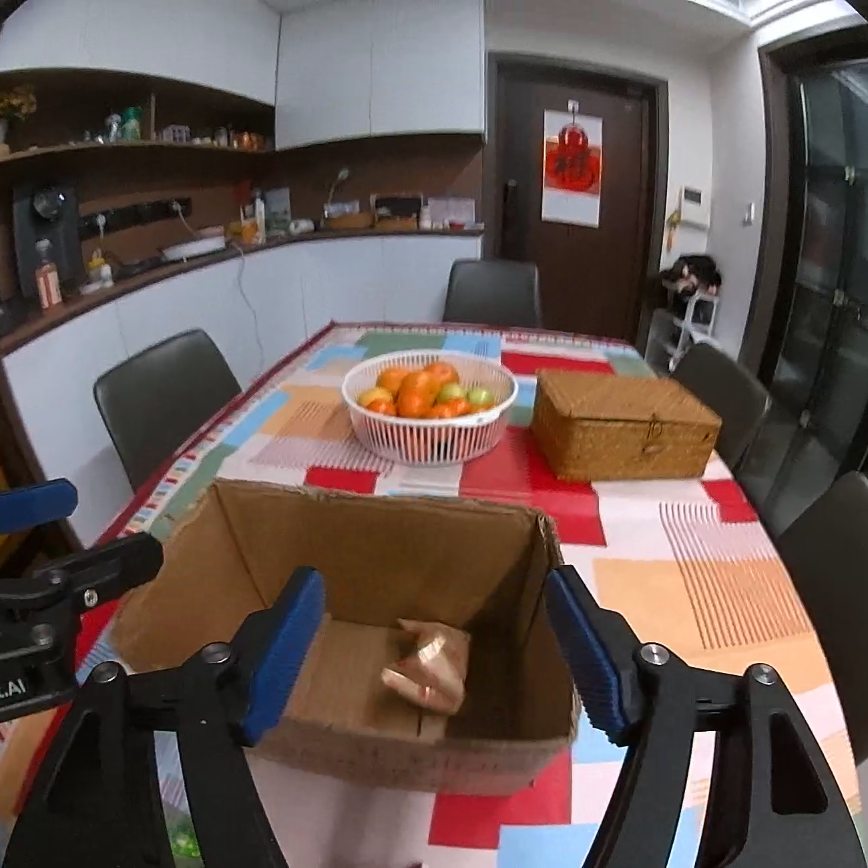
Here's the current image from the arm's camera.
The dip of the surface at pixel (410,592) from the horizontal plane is 89°.
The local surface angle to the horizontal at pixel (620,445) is 89°.
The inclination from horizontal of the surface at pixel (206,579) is 88°.
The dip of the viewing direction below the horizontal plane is 30°.
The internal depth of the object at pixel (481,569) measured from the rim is 14.5 cm.
